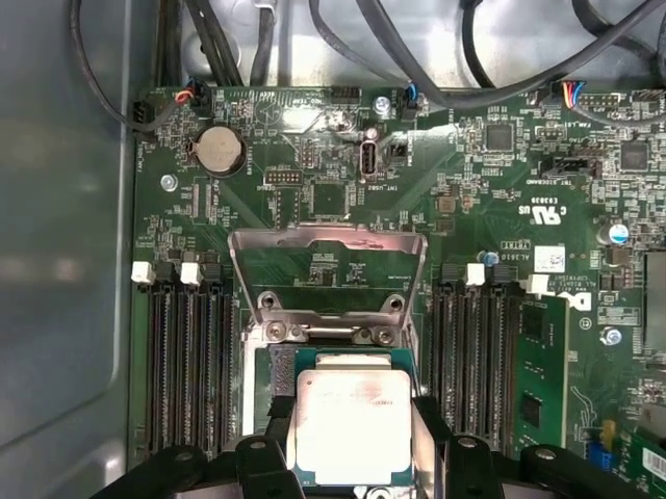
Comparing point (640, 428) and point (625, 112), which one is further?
point (625, 112)

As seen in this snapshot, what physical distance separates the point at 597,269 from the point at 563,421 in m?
0.071

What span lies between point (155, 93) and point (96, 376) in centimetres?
12.5

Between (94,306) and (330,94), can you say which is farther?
(330,94)

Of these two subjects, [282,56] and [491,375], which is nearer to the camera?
[491,375]

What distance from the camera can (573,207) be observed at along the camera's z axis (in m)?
0.178

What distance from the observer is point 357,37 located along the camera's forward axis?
19.7 cm

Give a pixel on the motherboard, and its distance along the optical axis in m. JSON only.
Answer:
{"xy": [343, 198], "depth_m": 0.182}

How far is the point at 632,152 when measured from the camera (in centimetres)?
17.7

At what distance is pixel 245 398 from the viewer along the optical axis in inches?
7.09

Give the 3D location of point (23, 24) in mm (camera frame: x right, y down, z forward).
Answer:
(-93, -69, 123)

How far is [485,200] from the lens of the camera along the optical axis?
0.180 m

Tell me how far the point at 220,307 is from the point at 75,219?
6.5 cm

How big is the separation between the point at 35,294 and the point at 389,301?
0.425ft

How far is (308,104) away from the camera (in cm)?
18.3

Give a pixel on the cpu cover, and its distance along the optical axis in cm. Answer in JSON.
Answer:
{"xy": [329, 241], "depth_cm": 18.1}

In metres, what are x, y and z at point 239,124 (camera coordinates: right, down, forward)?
(-0.041, -0.058, 0.185)

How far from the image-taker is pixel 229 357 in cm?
18.1

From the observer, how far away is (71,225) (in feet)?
0.484
